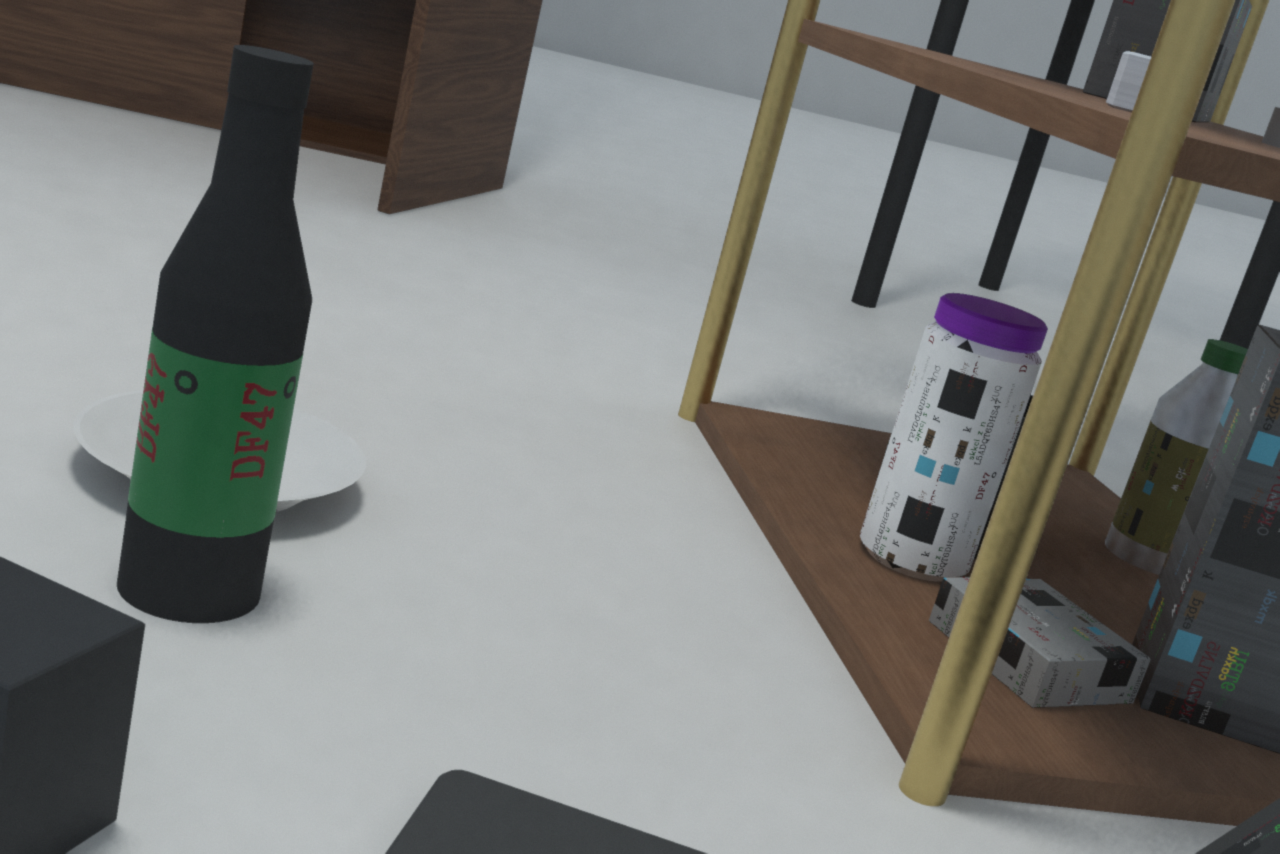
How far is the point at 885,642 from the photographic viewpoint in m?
0.70

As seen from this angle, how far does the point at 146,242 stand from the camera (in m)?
1.11

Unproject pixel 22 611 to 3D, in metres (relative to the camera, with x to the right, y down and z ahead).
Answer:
(-0.185, 0.055, 0.427)

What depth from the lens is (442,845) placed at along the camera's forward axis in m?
0.47

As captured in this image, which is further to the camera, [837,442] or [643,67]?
[643,67]

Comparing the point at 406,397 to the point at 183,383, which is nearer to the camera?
the point at 183,383

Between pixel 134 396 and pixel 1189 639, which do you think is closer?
pixel 1189 639

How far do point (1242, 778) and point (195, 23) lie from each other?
1335 millimetres

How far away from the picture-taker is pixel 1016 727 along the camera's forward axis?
65.0 centimetres

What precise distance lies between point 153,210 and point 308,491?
1.926 ft

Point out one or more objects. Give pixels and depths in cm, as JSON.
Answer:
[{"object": "box", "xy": [1054, 649], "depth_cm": 67.7}, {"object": "jar", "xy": [953, 436], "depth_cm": 76.3}]

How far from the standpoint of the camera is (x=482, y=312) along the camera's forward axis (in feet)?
3.79

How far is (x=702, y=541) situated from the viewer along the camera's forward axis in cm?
80.9

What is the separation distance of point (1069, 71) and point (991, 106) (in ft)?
4.06

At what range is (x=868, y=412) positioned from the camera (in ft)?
3.79

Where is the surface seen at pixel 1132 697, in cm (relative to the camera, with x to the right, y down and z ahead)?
(24.3, 13.4, 70.2)

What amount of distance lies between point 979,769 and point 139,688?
34.4cm

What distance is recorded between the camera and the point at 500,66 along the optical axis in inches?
61.50
